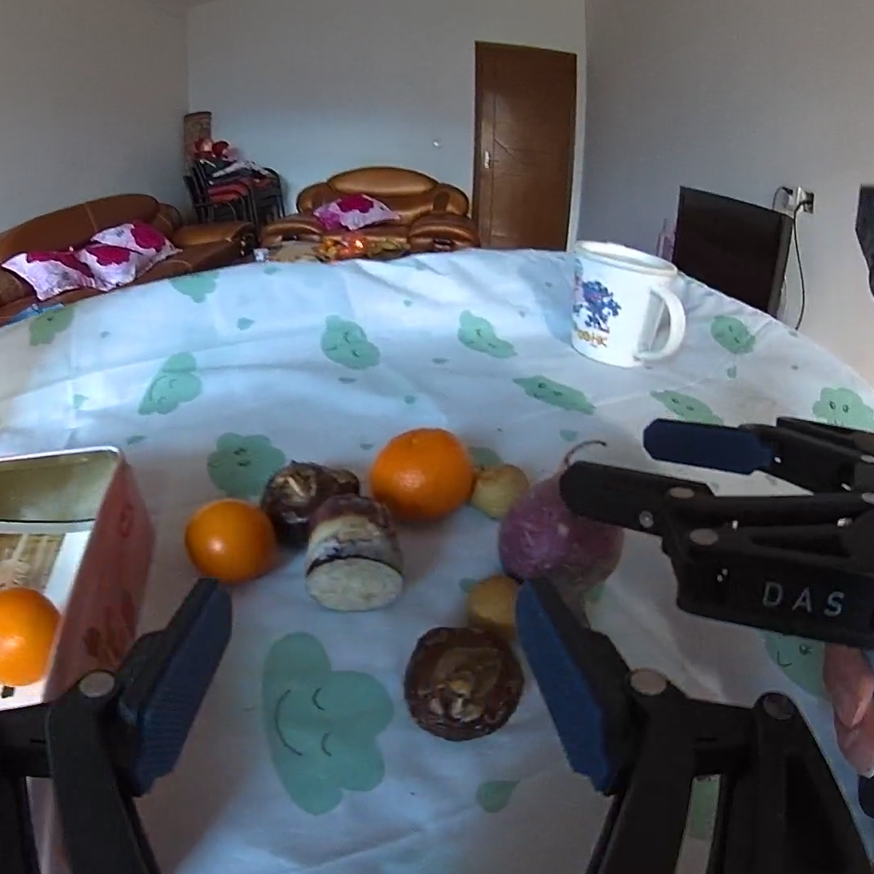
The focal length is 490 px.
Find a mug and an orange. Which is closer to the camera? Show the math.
Mug: at (623, 292), depth ≈ 34.7 cm
Orange: at (423, 472), depth ≈ 21.3 cm
Comparison: 21.3 < 34.7
Answer: orange
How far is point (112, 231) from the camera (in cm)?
243.8
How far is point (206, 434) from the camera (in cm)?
29.4
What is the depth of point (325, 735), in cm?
14.2
